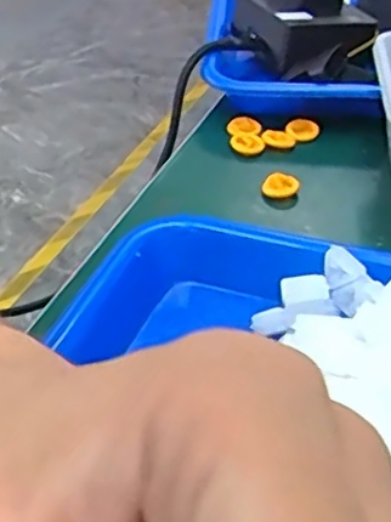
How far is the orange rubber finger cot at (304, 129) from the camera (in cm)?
46.3
